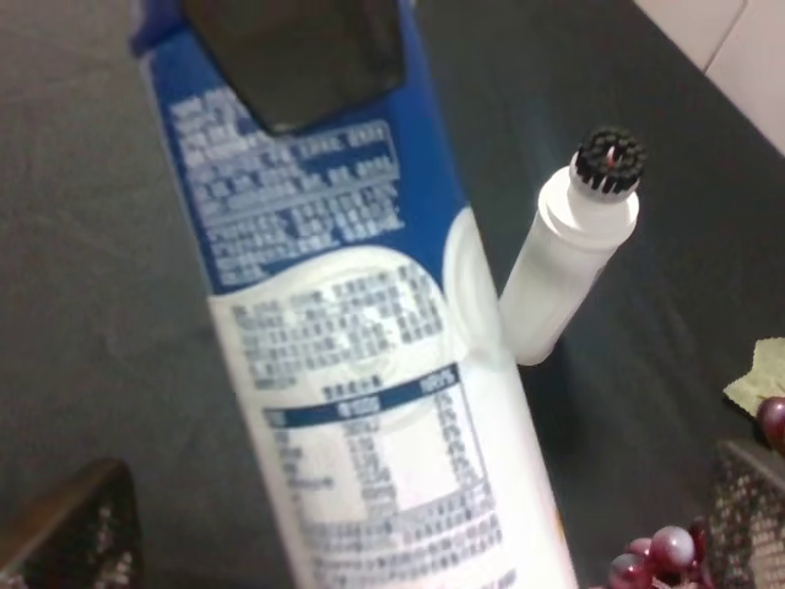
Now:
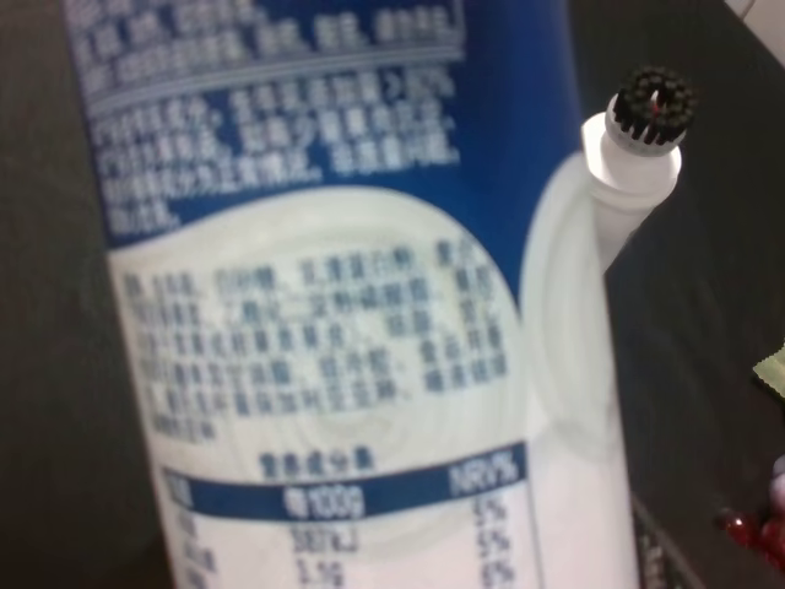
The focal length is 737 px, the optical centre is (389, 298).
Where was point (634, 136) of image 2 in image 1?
[593, 187]
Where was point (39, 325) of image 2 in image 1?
[74, 368]
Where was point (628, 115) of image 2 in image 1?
[587, 170]
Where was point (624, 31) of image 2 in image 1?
[596, 87]
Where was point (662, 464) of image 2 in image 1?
[643, 479]
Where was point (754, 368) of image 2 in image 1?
[725, 390]
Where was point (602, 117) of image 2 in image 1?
[566, 171]
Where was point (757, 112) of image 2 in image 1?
[721, 156]
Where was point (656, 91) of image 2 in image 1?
[612, 148]
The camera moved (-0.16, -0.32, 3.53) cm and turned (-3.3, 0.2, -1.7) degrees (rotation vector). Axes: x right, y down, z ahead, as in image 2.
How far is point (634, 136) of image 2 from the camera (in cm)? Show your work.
In image 1: (593, 187)
Lens distortion: small
With the camera's turn undone = (593, 187) rotated by (3.3, -0.2, 1.7) degrees = (596, 149)
Shift in x = 596 - 634 = -38 px
Pixels from centre = 596 - 389 = 207 px
Depth = (focal length * move right - pixels from centre * move ahead) / shift = (737 * (-0.16) - 207 * 3.53) / (-38) = (-117.92 - 730.71) / (-38) = -848.63 / (-38) = 22.3 cm
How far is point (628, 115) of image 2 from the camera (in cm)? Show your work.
In image 1: (587, 170)
Lens distortion: small
With the camera's turn undone = (587, 170) rotated by (3.3, -0.2, 1.7) degrees = (591, 132)
Shift in x = 591 - 628 = -37 px
Pixels from centre = 591 - 389 = 202 px
Depth = (focal length * move right - pixels from centre * move ahead) / shift = (737 * (-0.16) - 202 * 3.53) / (-37) = (-117.92 - 713.06) / (-37) = -830.98 / (-37) = 22.5 cm
